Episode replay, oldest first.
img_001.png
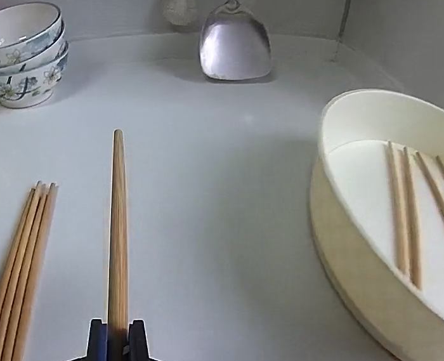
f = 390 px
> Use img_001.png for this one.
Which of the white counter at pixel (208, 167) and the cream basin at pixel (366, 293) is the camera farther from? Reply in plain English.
Of the white counter at pixel (208, 167) and the cream basin at pixel (366, 293), the more distant from the viewpoint is the white counter.
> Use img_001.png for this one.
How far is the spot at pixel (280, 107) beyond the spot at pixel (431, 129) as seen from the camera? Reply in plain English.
Seen from the camera, the spot at pixel (280, 107) lies further off than the spot at pixel (431, 129) by about 7.7 centimeters.
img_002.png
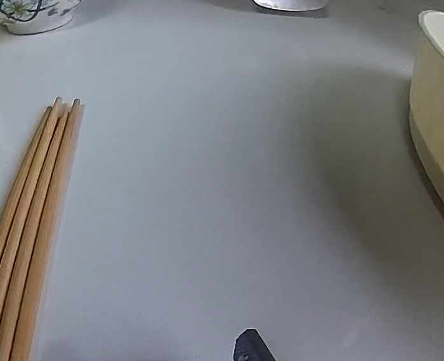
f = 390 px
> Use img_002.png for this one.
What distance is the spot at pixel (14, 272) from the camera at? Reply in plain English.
The spot at pixel (14, 272) has a depth from the camera of 14.3 centimeters.
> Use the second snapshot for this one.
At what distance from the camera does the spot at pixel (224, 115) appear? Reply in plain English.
The z-distance from the camera to the spot at pixel (224, 115) is 24.8 centimeters.
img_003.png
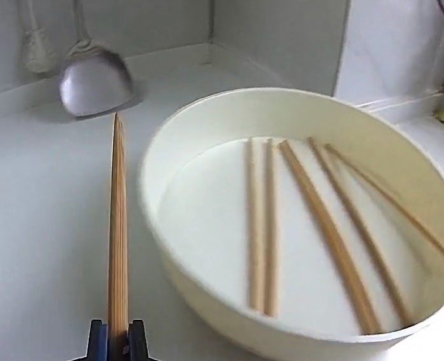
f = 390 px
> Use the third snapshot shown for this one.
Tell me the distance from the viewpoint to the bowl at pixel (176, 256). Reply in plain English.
Looking through the camera, the bowl at pixel (176, 256) is about 23.9 centimeters away.
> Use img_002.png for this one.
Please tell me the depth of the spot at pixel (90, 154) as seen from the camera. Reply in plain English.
Relative to the camera, the spot at pixel (90, 154) sits at a depth of 20.7 centimeters.
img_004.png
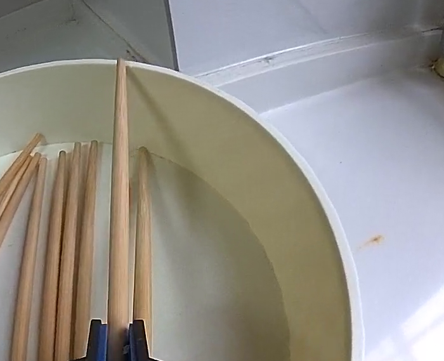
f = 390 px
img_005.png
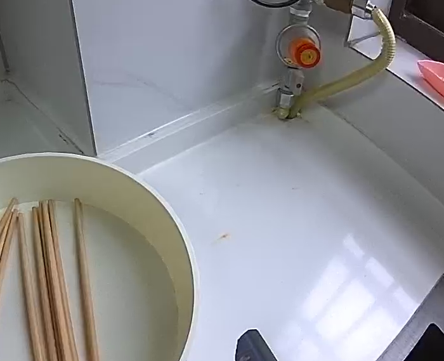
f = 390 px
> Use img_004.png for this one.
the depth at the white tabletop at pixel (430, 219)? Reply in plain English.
Seen from the camera, the white tabletop at pixel (430, 219) lies at a depth of 23.9 centimeters.
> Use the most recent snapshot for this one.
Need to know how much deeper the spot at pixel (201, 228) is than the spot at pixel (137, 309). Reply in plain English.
The range offset of the spot at pixel (201, 228) beyond the spot at pixel (137, 309) is 10.1 centimeters.
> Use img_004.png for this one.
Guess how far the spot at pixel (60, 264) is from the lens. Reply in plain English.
The camera is separated from the spot at pixel (60, 264) by 17.9 centimeters.
